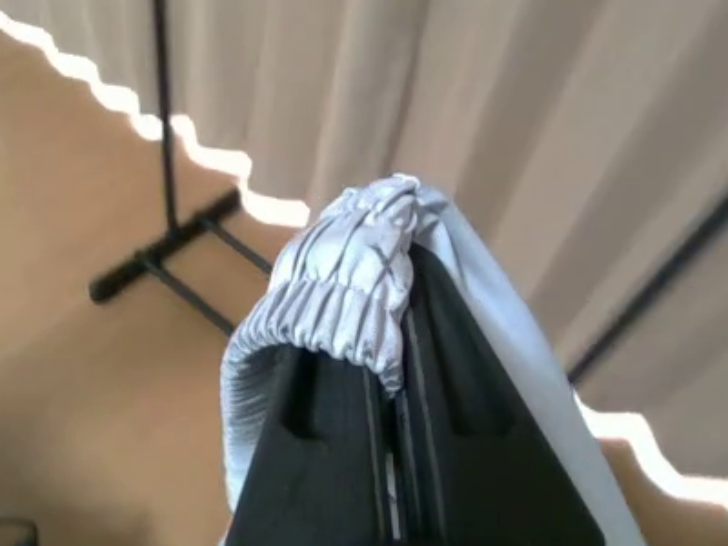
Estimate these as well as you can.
distance camera to point (654, 483) (inches):
41.0
estimated depth of point (497, 59) (inches):
31.1
camera depth of point (324, 60) (inches):
36.9
point (717, 268) depth estimate (inches):
31.8
depth at point (119, 343) (inches):
40.8
nearest pick (point (197, 208), point (703, 366)):
point (703, 366)
